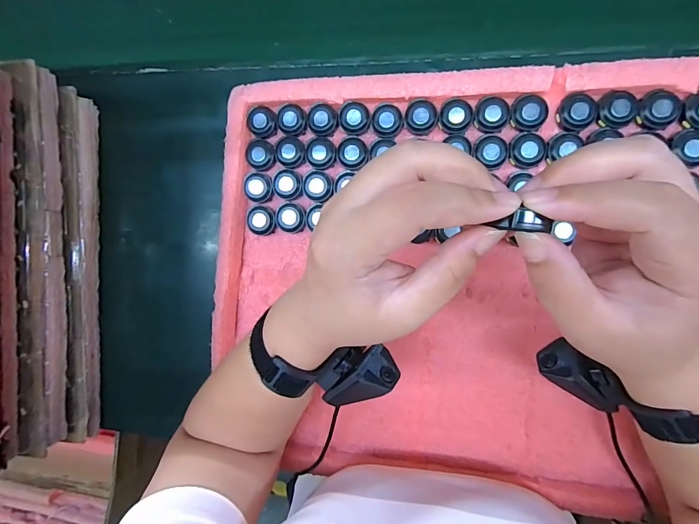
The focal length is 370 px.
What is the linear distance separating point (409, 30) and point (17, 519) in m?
1.097

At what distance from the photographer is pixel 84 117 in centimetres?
39.7

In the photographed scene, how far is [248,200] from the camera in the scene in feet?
1.222

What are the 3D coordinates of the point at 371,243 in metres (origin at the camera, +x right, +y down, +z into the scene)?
(0.009, -0.007, 0.144)

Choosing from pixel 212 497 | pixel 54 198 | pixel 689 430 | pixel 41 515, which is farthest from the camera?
pixel 41 515

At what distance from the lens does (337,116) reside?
344 millimetres

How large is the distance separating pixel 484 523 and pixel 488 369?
12.3 centimetres

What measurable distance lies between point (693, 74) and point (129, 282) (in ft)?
1.921

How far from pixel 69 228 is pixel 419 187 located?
0.406 metres

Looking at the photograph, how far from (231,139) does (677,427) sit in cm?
39.7

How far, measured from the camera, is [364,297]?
16.2 centimetres

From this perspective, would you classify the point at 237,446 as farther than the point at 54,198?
No

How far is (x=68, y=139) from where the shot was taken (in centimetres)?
38.8

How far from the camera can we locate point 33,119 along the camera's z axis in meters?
0.347

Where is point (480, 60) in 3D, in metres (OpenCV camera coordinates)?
(0.126, -0.193, 0.354)

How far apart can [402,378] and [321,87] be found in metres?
0.283

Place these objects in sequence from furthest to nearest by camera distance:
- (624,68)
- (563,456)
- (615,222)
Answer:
(563,456) → (624,68) → (615,222)

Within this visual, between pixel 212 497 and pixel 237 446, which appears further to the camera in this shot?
pixel 237 446

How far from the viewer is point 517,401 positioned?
0.340m

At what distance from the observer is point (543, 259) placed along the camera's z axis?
151 mm

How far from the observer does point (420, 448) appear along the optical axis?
13.95 inches

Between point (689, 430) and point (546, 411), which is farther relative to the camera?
point (546, 411)

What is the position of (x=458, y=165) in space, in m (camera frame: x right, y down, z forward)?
(0.044, -0.039, 0.149)
